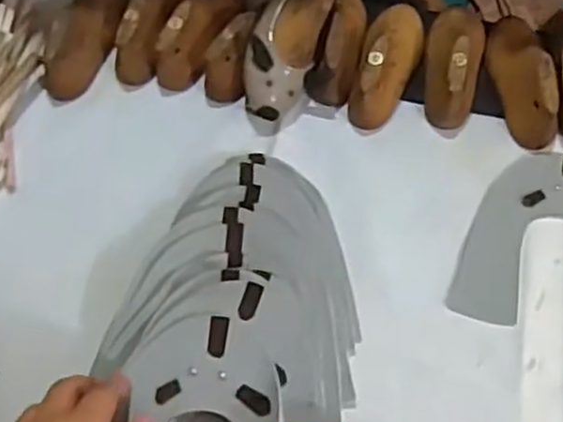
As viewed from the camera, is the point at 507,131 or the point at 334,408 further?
the point at 507,131

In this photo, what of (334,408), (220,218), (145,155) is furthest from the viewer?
(145,155)

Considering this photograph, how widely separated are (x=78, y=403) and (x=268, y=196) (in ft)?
0.697

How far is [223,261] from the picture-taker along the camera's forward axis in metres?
0.516

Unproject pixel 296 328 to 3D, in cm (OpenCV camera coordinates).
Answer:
(1.0, 8.2, 48.9)

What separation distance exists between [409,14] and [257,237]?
267 millimetres

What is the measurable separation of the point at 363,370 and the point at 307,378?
2.15 inches

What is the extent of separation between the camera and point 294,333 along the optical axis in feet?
1.593

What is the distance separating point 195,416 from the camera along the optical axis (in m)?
0.485

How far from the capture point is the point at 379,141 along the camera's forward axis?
59.9 cm

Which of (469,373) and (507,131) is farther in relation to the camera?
(507,131)

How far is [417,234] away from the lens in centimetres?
55.5

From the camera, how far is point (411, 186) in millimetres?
576

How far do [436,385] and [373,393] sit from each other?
46 millimetres

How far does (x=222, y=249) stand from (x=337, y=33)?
0.706ft

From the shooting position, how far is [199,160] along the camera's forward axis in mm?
591

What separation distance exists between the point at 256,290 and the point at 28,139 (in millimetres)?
262

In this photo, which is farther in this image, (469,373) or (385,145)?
(385,145)

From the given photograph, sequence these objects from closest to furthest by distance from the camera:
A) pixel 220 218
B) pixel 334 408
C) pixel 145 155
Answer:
1. pixel 334 408
2. pixel 220 218
3. pixel 145 155

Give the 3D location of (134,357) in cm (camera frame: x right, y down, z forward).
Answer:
(-9.9, 9.9, 47.9)

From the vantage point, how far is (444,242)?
21.70 inches

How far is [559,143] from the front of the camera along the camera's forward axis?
23.28 inches

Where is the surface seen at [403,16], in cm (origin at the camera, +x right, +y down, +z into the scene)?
(11.2, -17.9, 62.9)
